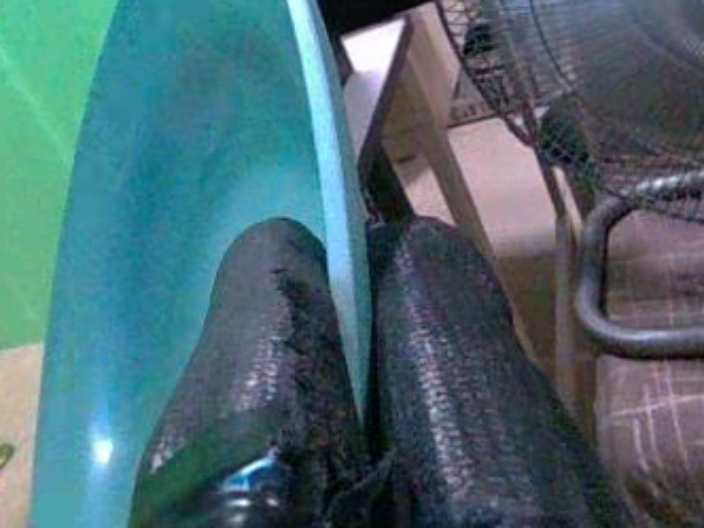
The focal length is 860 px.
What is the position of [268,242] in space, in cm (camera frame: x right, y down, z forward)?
(-0.8, -0.2, 8.5)

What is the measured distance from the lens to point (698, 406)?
25.94 inches

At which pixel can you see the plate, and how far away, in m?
(174, 319), 0.230 m

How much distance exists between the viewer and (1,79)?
40.4cm

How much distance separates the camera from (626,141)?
656 mm

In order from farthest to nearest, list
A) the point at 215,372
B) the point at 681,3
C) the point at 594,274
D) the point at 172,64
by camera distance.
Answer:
the point at 594,274, the point at 681,3, the point at 172,64, the point at 215,372

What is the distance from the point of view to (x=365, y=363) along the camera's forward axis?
0.08 metres

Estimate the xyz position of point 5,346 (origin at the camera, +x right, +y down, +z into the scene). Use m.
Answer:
(-0.219, 0.053, 0.534)

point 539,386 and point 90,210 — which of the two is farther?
point 90,210

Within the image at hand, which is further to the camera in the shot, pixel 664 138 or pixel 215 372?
pixel 664 138

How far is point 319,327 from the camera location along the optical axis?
0.07 metres

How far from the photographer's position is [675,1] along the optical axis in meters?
0.55

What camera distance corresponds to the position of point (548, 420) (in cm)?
6.9

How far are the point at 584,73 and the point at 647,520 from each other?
13.11 inches

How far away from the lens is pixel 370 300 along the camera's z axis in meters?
0.08

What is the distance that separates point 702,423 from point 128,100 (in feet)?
1.79

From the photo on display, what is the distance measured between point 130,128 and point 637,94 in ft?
1.55

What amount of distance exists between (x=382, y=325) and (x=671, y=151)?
0.63 m
